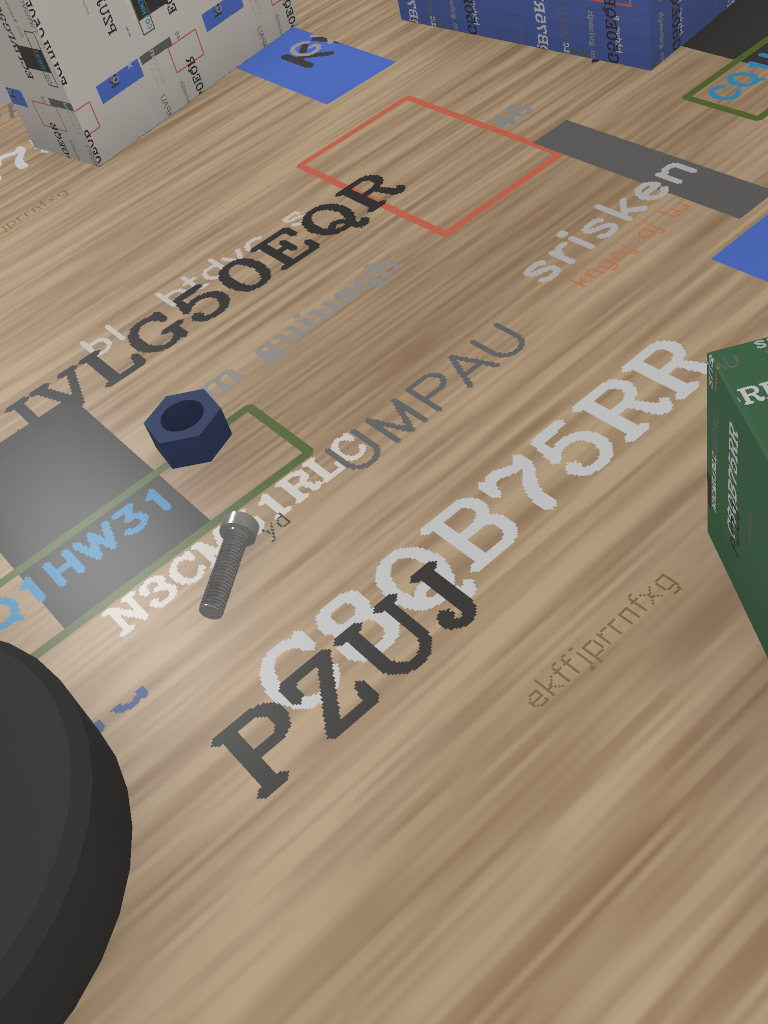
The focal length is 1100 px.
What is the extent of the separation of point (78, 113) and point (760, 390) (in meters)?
0.41

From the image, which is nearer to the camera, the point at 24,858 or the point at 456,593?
the point at 24,858

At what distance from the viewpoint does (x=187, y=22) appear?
1.912 ft

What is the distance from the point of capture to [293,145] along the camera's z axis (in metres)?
0.55

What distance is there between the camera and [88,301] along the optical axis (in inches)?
19.33

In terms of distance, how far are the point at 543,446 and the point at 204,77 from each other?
1.158 ft

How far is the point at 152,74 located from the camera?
0.58 m

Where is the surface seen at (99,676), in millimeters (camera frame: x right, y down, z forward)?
(-89, 52, 345)

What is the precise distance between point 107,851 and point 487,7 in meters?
0.46

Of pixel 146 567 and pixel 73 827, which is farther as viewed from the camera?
pixel 146 567

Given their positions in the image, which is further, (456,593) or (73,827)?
(456,593)

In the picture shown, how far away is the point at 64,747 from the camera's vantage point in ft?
0.94

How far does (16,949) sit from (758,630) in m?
0.20

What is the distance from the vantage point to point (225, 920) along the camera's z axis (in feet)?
0.93

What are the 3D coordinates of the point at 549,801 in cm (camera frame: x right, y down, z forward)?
(4.3, 7.5, 28.5)

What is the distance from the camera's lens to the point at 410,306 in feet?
1.44

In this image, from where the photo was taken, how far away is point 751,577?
11.54 inches
